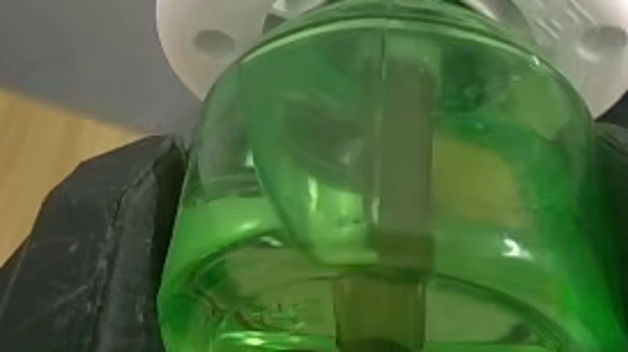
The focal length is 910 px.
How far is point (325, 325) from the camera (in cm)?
8.2
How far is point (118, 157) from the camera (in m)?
0.088
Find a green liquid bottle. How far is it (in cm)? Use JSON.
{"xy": [387, 284], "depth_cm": 7.6}
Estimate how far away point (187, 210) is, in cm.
8.2
